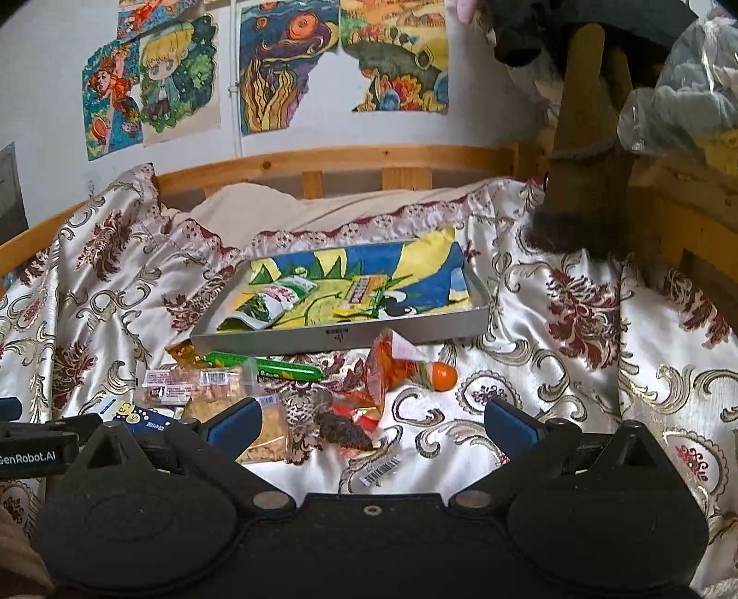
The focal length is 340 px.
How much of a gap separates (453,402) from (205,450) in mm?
284

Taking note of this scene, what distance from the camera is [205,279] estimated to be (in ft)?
2.005

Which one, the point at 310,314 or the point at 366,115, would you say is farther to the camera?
the point at 366,115

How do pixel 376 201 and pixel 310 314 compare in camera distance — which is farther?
pixel 376 201

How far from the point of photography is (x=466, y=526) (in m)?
0.049

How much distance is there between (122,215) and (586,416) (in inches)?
32.46

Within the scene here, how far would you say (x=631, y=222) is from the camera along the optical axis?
1.350 feet

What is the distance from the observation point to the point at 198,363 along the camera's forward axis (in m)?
0.387

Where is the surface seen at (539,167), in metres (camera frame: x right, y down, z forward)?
(0.399, -0.363, 0.706)

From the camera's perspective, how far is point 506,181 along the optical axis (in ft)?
1.995

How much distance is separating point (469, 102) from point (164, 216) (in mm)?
795

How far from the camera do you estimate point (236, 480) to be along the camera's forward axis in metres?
0.060

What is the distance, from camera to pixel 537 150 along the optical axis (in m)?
0.703

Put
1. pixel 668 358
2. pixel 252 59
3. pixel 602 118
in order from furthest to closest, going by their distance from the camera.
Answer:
pixel 252 59, pixel 602 118, pixel 668 358

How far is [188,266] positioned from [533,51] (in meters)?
0.711

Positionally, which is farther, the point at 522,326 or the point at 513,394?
the point at 522,326

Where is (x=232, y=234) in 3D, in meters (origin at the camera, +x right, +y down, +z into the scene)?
(-0.307, -0.184, 0.694)

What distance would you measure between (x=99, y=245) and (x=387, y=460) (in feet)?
2.053

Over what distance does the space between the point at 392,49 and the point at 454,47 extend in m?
0.156

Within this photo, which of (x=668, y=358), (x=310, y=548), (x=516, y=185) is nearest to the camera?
(x=310, y=548)

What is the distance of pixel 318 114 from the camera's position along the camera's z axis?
74.4 centimetres

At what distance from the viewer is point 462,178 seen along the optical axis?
774 mm

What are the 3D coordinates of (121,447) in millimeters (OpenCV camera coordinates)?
(-62, 32, 64)
